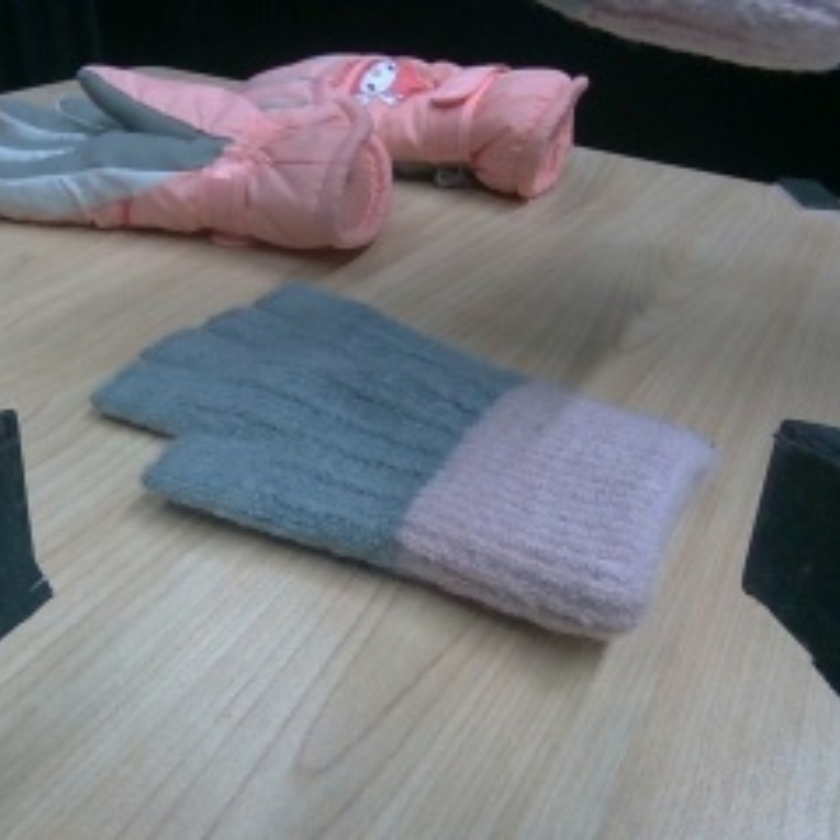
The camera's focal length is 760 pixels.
Operator: After an up-down flip of the picture, where would the pale pink ribbed cuff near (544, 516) sit relative to the matching knit glove near (372, 446): left or right?
Robot: right
Operator: If a grayscale depth render shows close things white and distant things black, which would be blacker, the pale pink ribbed cuff or the pink padded glove near (481, 117)?
Robot: the pink padded glove
Operator: A laser rangefinder at the camera fires one pulse that strikes both the pale pink ribbed cuff and the pink padded glove near (481, 117). Does the reflection off the pale pink ribbed cuff come back earlier?
Robot: yes
Operator: Loading items starting from the right side of the image, is the matching knit glove near (372, 446) loaded before or after the pale pink ribbed cuff?
Robot: after
Operator: Viewed upside down, would the matching knit glove near (372, 446) look higher in the photo than the pink padded glove near (481, 117)?
Robot: yes
